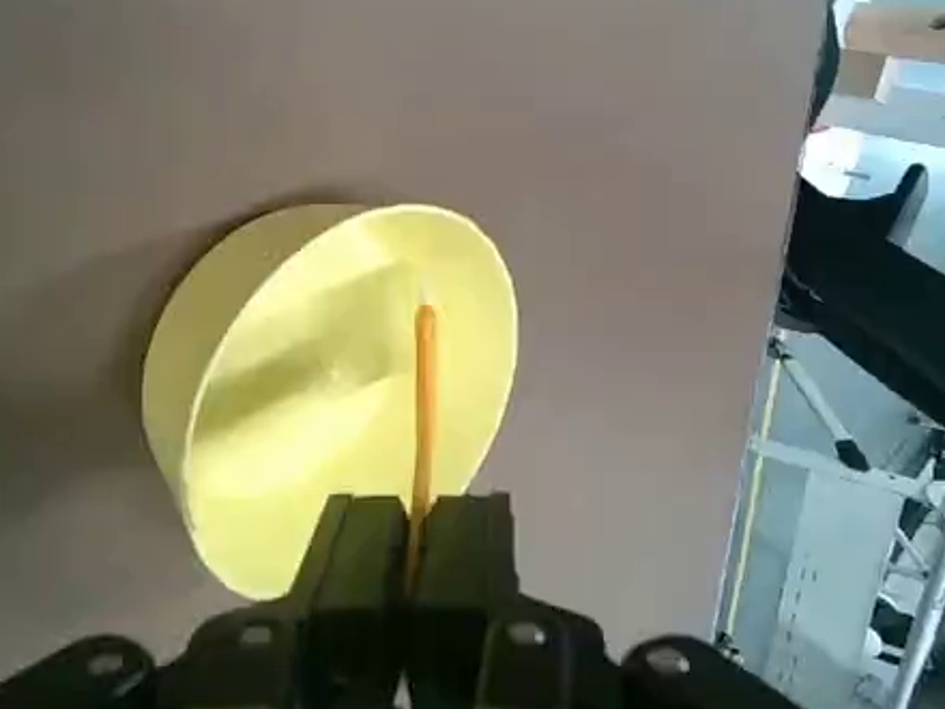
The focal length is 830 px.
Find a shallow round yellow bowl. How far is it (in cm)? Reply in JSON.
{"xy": [284, 402], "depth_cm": 26.6}
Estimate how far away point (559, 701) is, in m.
0.089
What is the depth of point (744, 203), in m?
0.479
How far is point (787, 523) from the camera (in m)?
2.811
